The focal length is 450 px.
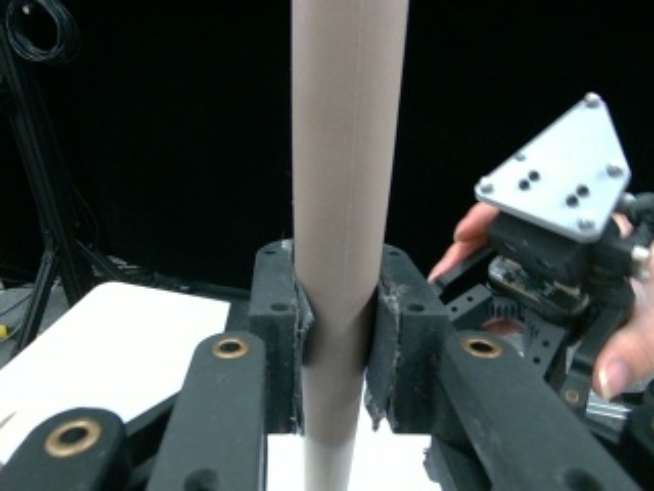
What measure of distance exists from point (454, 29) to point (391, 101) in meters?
1.00

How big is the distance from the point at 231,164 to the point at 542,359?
109.0 cm

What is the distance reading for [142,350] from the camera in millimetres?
497

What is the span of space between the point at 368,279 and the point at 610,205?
0.481ft

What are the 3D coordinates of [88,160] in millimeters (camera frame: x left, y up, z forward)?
(734, 262, 1309)

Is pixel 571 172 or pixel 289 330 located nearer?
pixel 289 330

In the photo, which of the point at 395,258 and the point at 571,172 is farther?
the point at 571,172

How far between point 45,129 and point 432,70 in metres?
1.06

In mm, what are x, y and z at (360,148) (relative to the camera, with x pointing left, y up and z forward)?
(-5, 16, 75)

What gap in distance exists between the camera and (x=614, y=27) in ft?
2.88

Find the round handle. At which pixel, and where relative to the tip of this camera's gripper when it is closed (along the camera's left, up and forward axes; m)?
[344, 154], offset (-0.002, 0.023, -0.039)

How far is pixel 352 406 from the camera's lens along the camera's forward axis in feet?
0.37

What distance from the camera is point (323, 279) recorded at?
3.45 inches

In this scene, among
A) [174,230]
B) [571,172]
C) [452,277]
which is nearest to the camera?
[571,172]

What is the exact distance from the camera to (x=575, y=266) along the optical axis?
202mm

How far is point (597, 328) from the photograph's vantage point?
0.689 feet

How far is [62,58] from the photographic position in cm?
108.3

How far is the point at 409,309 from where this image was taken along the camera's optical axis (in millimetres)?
82
